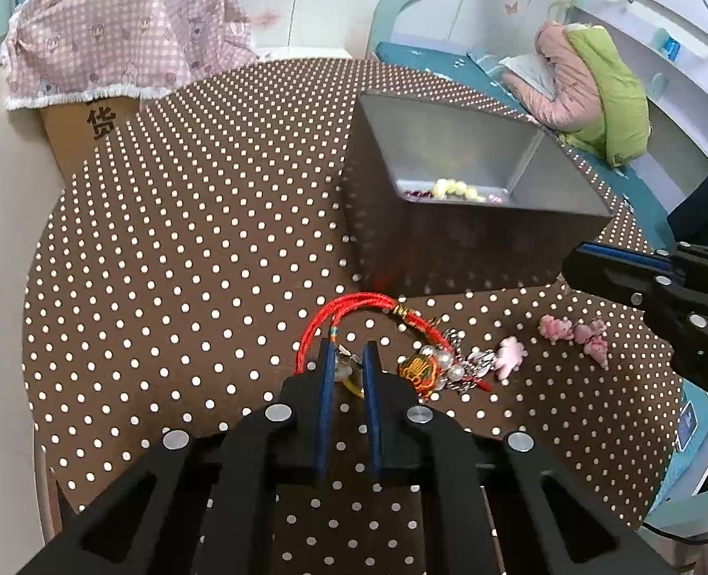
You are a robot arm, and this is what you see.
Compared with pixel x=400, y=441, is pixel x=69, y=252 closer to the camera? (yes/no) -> no
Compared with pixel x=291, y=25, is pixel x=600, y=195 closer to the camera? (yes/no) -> yes
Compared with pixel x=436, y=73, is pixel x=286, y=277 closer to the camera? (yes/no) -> yes
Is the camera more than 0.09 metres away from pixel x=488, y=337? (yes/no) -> yes
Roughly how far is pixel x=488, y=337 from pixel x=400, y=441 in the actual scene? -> About 0.113 metres, straight-line.
